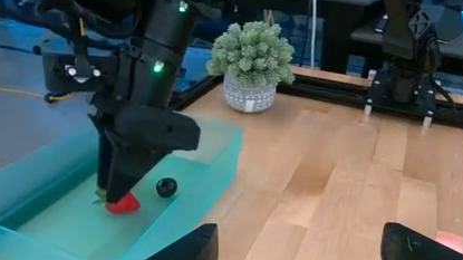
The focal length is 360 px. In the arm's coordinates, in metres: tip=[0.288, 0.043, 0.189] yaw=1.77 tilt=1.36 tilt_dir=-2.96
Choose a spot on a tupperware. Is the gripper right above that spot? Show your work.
Tupperware: at (32, 227)
Going straight down, the gripper lands: below the picture
Offset right in the picture ≈ -0.250 m
Offset up in the picture ≈ 0.214 m
Picture right, in the arm's axes = (cos(yaw), sin(yaw)) = (cos(1.77), sin(1.77)) = (-0.198, 0.980)
Picture up, in the arm's axes = (-sin(yaw), cos(yaw)) = (-0.980, -0.198)
Move = offset right · picture right + offset up · picture up = -0.250 · (-0.198, 0.980) + 0.214 · (-0.980, -0.198) = (-0.160, -0.287) m
Target = tip + move = (0.288, 0.043) + (-0.160, -0.287) = (0.128, -0.244) m
Length of the move = √((-0.160)² + (-0.287)²) = 0.329 m
Lined up (within 0.02 m)? 0.329 ≥ 0.02, so no
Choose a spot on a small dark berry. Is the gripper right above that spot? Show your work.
Small dark berry: at (166, 188)
Going straight down, the gripper lands: below the picture
Offset right in the picture ≈ -0.119 m
Offset up in the picture ≈ 0.274 m
Picture right, in the arm's axes = (cos(yaw), sin(yaw)) = (cos(1.77), sin(1.77)) = (-0.198, 0.980)
Picture up, in the arm's axes = (-sin(yaw), cos(yaw)) = (-0.980, -0.198)
Move = offset right · picture right + offset up · picture up = -0.119 · (-0.198, 0.980) + 0.274 · (-0.980, -0.198) = (-0.245, -0.171) m
Target = tip + move = (0.288, 0.043) + (-0.245, -0.171) = (0.043, -0.128) m
Length of the move = √((-0.245)² + (-0.171)²) = 0.299 m
Lined up (within 0.02 m)? 0.299 ≥ 0.02, so no
